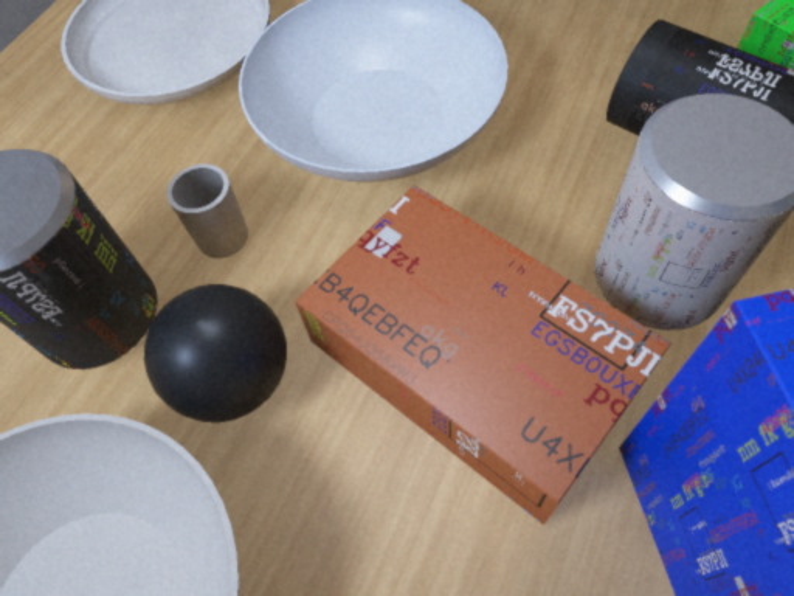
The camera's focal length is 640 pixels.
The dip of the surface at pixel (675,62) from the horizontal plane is 26 deg.
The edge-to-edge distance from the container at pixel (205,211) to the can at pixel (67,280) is 3.3 cm.
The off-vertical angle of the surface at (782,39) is 1 deg.
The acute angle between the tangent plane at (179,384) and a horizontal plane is 52 deg.
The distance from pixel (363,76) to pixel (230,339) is 25.6 cm.
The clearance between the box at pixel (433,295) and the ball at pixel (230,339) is 1.1 cm.
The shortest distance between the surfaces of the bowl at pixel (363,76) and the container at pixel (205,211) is 3.3 cm.
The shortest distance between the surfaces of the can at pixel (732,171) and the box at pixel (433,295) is 2.6 cm.
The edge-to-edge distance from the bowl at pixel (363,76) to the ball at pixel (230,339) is 8.8 cm.
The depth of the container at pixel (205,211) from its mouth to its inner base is 4.7 cm.
